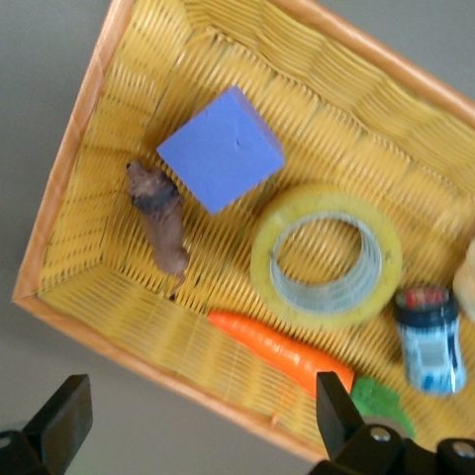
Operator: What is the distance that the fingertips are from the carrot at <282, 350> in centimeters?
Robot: 19.2
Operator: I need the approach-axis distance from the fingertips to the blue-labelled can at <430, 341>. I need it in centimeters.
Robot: 13.1
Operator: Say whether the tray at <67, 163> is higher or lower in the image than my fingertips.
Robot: higher
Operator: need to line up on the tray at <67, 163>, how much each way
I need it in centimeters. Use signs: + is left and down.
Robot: (+9.8, -9.9)
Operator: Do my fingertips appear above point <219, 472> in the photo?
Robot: yes
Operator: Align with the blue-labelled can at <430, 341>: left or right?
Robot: right
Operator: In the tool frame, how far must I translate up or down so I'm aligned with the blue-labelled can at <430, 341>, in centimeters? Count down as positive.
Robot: +3.7
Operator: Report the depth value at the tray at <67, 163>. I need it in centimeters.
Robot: 25.8
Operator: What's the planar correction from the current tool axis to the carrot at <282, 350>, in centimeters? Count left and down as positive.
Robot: (-6.0, +6.0)
